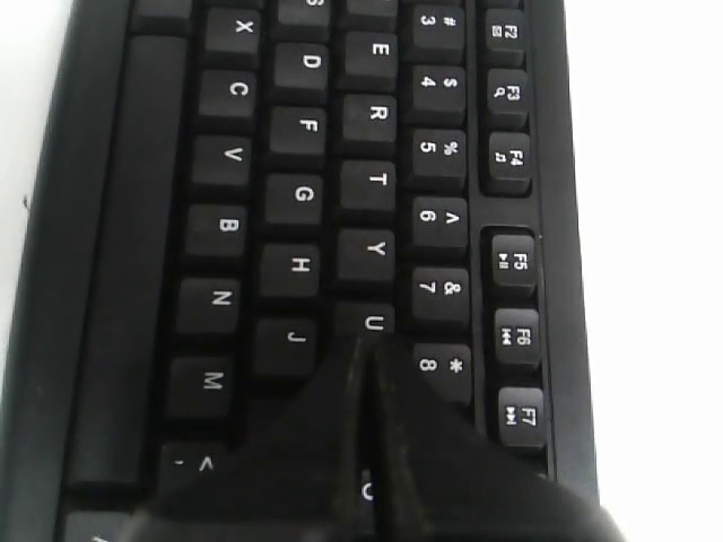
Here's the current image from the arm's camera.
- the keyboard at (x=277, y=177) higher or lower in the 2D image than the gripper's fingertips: higher
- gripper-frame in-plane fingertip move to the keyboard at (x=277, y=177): left by 0.9 in / up by 1.6 in
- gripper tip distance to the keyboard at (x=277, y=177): 2.5 in
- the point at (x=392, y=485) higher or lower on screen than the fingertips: lower
